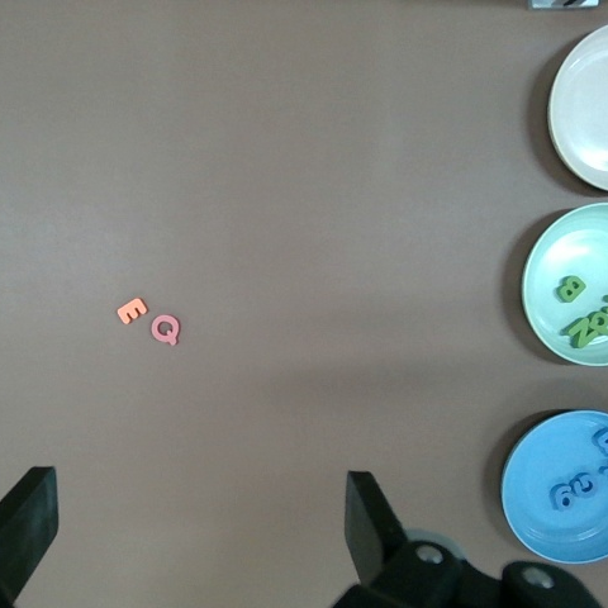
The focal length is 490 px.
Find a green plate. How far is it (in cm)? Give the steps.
Position in the image: (588, 243)
Edges: (578, 209), (578, 362)
Span in pixels = 362 − 209 = 153 px
Real span ≈ 18.8 cm
Depth = focal length × real span / span in pixels = 490 × 18.8 / 153 = 60.2 cm
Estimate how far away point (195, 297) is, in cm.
59.9
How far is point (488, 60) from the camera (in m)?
0.591
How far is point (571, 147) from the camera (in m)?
0.599
